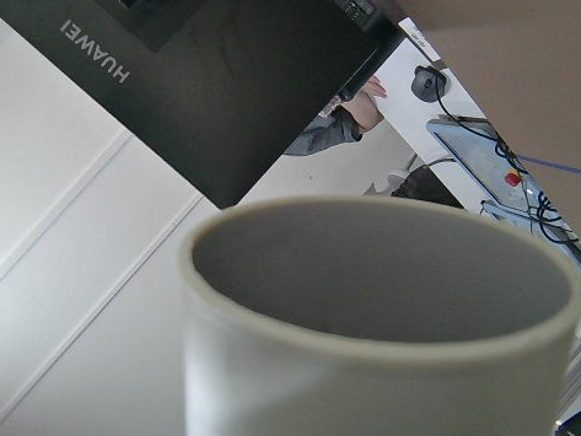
am i right that the surface at column 579, row 15 is further from camera than the surface at column 80, row 290
no

am i right that the surface at column 14, row 87 is further from camera than the surface at column 127, row 306
no

Can you tell how far the surface at column 125, row 269 is from the camera (m)?
about 2.64 m

What depth does the camera see the surface at column 100, row 295 at (m)?
about 2.63 m

